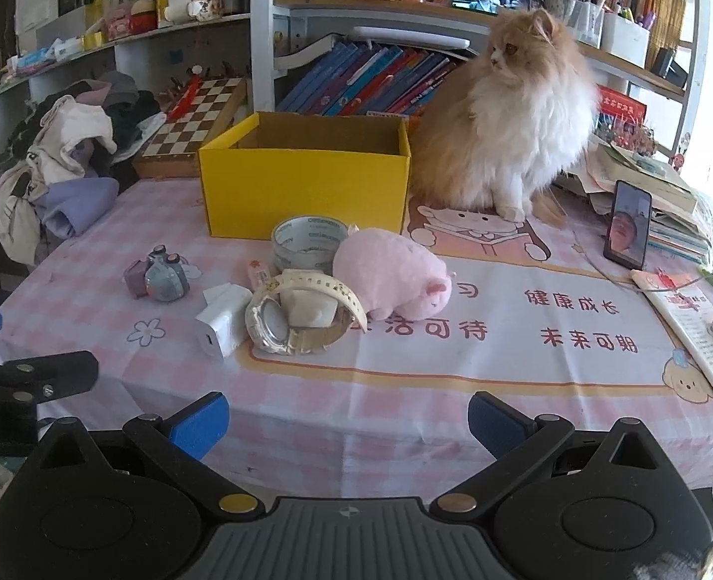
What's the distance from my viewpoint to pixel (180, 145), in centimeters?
It's 58.9 centimeters away.
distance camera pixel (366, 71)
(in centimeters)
68.6 centimeters, roughly.
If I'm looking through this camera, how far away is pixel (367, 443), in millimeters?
Estimated at 262 millimeters.
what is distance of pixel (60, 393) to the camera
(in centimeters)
Roughly 11.0 centimeters from the viewpoint.
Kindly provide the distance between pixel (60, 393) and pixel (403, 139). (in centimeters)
44.7 centimeters
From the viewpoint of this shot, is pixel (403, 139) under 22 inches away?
yes
